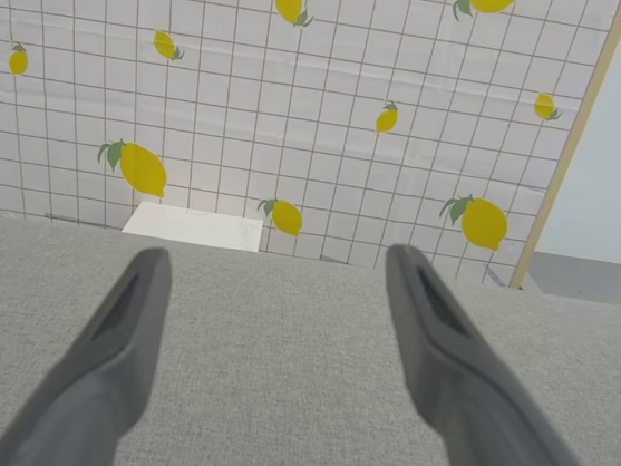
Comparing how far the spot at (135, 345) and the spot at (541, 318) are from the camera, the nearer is the spot at (135, 345).
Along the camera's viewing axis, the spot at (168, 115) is 87.1 centimetres out.
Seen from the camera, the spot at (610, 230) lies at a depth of 118.5 centimetres.
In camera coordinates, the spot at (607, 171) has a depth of 112.3 centimetres.
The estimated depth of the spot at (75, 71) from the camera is 83.3 centimetres.
